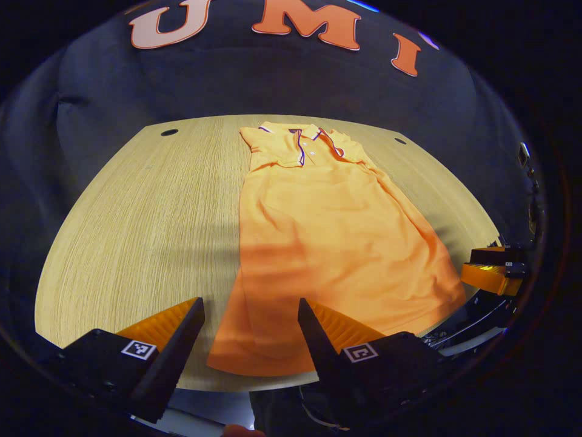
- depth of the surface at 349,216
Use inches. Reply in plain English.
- The range from the camera to the surface at 349,216 is 11.2 inches.
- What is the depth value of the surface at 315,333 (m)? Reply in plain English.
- Relative to the camera, the surface at 315,333 sits at a depth of 0.100 meters.
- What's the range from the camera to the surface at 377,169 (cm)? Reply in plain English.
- From the viewpoint of this photo, the surface at 377,169 is 39.0 centimeters away.
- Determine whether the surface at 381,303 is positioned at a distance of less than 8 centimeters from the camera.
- no
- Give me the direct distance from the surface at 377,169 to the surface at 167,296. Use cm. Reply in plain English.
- The 3D distance between the surface at 377,169 and the surface at 167,296 comes to 45.2 centimeters.
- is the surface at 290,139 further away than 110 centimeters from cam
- no
